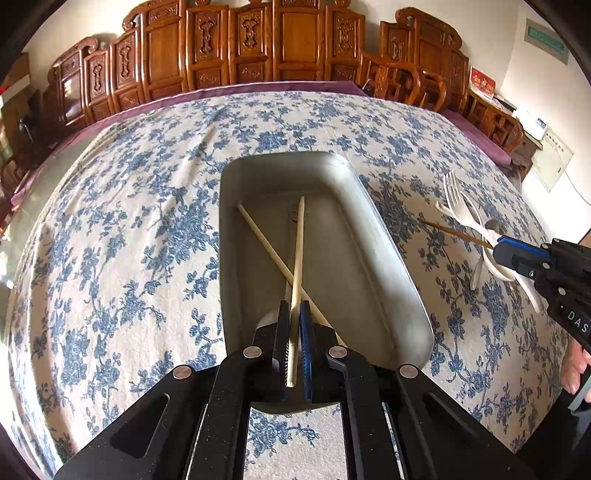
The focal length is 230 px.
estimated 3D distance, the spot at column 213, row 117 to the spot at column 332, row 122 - 0.233 m.
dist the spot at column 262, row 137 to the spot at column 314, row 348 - 0.334 m.
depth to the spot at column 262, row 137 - 0.327 m.
